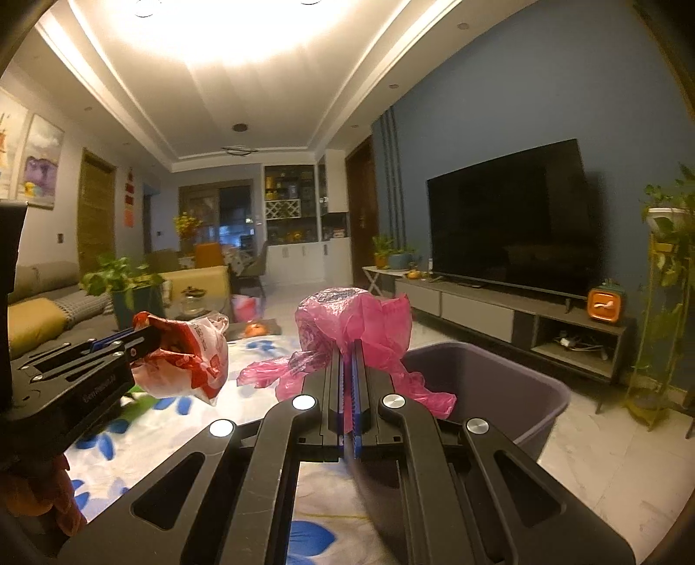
How far is the spot at pixel (370,59) from me, looking through this camera, in meters? 2.02 metres
The spot at pixel (237,336) is it farther from camera than the spot at pixel (385,167)? Yes or no? no
Please report the distance between the lens and the spot at pixel (167,216). I need it in meters. 4.26 metres
the spot at pixel (253,103) vs the spot at pixel (279,140), which is further away the spot at pixel (279,140)
Would the spot at pixel (498,362) be more than 0.51 metres from the camera in this shot? Yes or no? no
